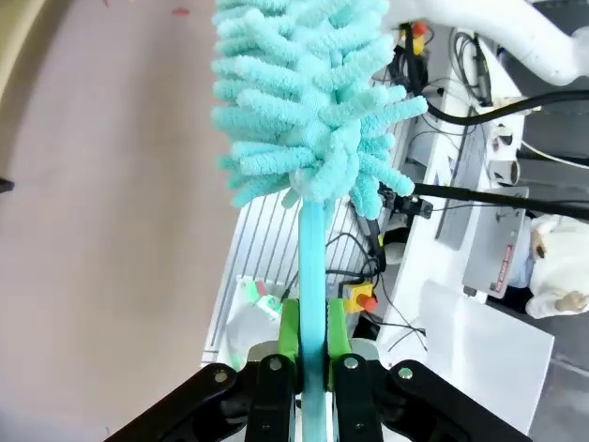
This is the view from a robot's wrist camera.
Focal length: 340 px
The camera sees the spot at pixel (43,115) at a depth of 0.388 m.
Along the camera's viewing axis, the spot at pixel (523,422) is 0.494 m out.
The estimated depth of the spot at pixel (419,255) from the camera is 0.914 m.
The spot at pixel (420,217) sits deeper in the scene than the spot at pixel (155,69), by 0.422 m.
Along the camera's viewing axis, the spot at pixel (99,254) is 0.469 m out.
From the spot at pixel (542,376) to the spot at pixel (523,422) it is 0.121 m.
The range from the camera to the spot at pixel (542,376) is 0.473 m.
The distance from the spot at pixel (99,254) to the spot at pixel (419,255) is 0.797 m.
